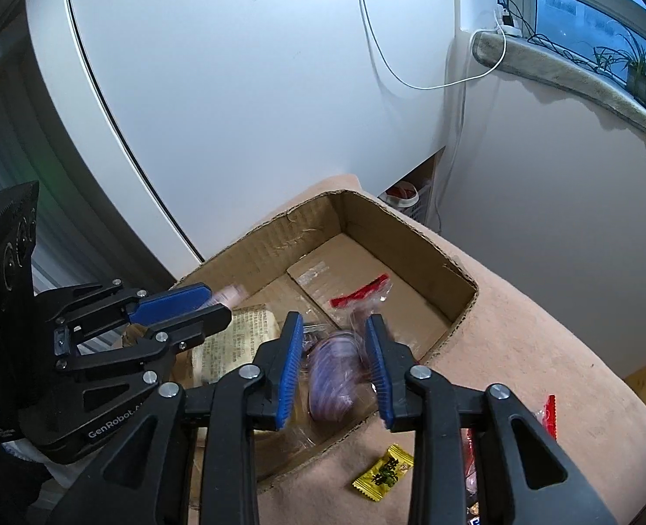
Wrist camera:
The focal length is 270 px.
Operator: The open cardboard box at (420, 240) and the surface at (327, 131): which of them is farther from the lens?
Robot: The surface at (327, 131).
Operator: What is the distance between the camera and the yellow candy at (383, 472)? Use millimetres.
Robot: 150mm.
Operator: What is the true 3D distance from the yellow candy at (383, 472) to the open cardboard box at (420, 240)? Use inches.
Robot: 7.3in.
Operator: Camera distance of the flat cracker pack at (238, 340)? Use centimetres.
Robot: 19.2cm.
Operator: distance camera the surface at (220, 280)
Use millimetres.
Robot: 234mm.
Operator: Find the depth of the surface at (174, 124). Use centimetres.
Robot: 20.3cm.
